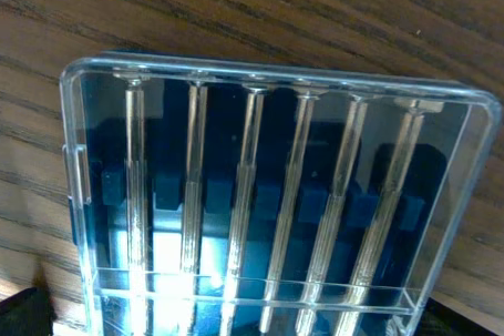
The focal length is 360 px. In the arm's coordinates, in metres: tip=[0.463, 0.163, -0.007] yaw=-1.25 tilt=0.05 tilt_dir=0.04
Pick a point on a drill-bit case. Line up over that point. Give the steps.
Drill-bit case: at (273, 179)
Going straight down, the gripper lands at: (222, 310)
Gap right in the picture ~ 0.010 m
Gap up in the picture ~ 0.042 m
Picture right, in the arm's axes = (cos(yaw), sin(yaw)) = (cos(-1.25), sin(-1.25)) = (0.315, -0.949)
Picture up, in the arm's axes = (-sin(yaw), cos(yaw)) = (0.949, 0.315)
Move = gap right * picture right + gap up * picture up = 0.010 * (0.315, -0.949) + 0.042 * (0.949, 0.315) = (0.043, 0.004) m
New position = tip + move = (0.463, 0.163) + (0.043, 0.004) = (0.506, 0.167) m
Length of the move = sqrt(0.043**2 + 0.004**2) = 0.043 m
Lined up already (within 0.02 m)? 0.043 >= 0.02, so no
